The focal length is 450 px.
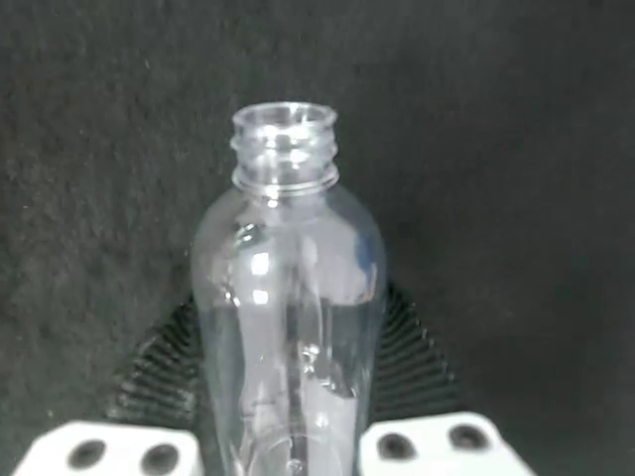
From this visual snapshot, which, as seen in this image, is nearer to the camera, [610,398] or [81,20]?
[81,20]

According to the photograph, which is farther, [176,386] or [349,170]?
[349,170]

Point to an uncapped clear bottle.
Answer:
[289, 249]

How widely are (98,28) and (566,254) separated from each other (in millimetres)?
178

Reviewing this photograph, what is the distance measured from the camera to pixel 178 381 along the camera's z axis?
94 mm

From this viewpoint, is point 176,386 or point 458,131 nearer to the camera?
point 176,386

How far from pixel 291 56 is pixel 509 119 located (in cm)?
7.8

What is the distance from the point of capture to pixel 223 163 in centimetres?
15.1

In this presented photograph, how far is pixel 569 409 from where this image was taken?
18.2 cm

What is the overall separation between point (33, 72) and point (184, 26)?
0.161ft

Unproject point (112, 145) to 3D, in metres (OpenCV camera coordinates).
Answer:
(-0.064, -0.028, 0.146)

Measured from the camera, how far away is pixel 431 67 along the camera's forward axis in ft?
0.494

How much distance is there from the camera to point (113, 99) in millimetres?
144

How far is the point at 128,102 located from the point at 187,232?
0.149 ft

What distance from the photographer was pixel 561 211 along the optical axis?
165mm

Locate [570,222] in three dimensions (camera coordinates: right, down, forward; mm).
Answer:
(95, -4, 166)

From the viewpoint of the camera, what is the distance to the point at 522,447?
0.603ft

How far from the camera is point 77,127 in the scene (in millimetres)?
145
